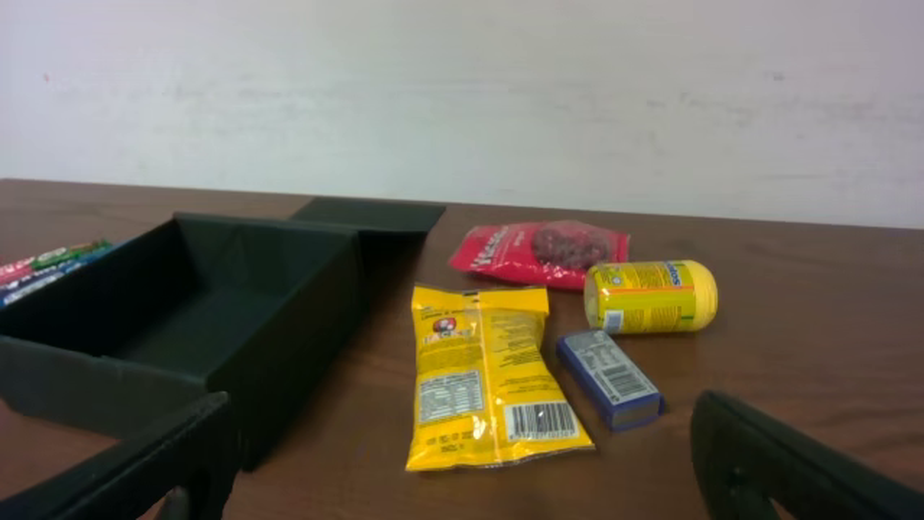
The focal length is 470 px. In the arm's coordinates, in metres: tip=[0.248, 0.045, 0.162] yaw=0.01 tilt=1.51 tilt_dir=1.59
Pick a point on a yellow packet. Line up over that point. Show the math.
Yellow packet: pixel (495, 418)
Going straight down, the gripper lands: below the image
Gap right in the image ≈ 0.011 m
Gap up in the image ≈ 0.138 m
Image right, in the arm's axes = (cos(yaw), sin(yaw)) = (cos(0.01), sin(0.01)) = (1.000, 0.010)
Image up, in the arm's axes = (-sin(yaw), cos(yaw)) = (-0.010, 1.000)
Move = gap right × image right + gap up × image up = 0.011 × (1.000, 0.010) + 0.138 × (-0.010, 1.000) = (0.010, 0.138) m
New position = tip + move = (0.248, 0.045) + (0.010, 0.138) = (0.258, 0.183) m
Length of the move = √(0.010² + 0.138²) = 0.138 m
Lined up to begin with (within 0.02 m)? 0.138 ≥ 0.02, so no
